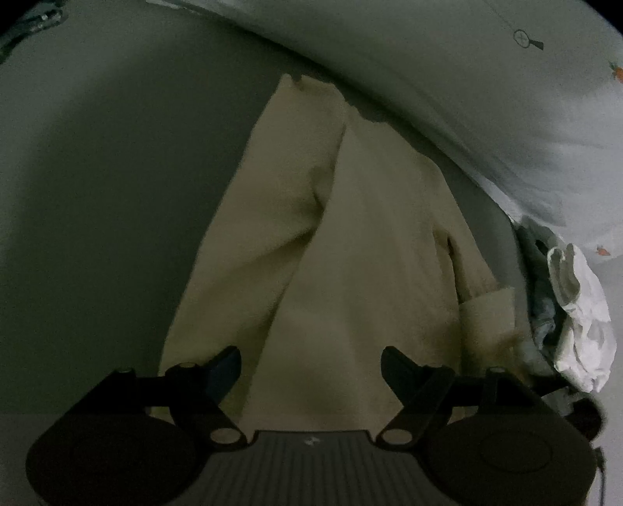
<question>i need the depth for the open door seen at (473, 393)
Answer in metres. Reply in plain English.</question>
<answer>I'd need a view that shows the open door, and this one doesn't.</answer>
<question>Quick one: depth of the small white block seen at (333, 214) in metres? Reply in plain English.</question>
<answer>I can't tell, because I don't see any small white block.</answer>
